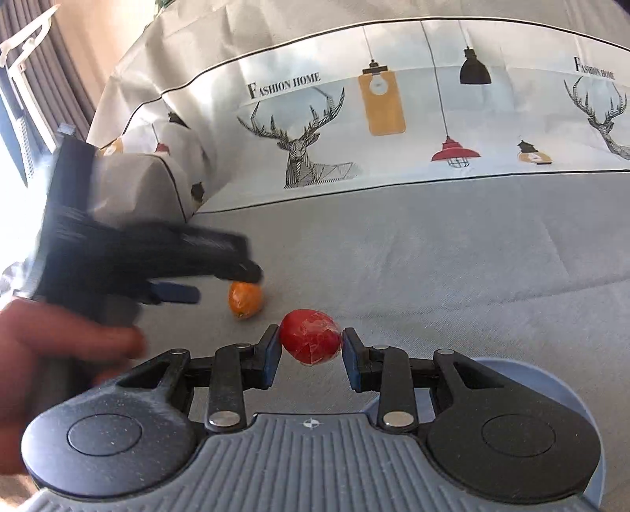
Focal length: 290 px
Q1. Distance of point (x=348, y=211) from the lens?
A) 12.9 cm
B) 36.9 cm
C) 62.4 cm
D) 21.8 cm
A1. B

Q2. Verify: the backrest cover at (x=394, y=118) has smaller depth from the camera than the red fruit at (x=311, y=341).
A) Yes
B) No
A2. B

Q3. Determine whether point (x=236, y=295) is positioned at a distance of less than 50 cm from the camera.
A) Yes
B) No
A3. A

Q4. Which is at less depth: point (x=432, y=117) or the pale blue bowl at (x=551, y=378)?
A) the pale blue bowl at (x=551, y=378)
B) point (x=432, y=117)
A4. A

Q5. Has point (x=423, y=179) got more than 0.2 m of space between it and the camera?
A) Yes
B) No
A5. A

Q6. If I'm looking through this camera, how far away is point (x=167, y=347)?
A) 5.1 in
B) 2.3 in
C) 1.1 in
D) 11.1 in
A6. D

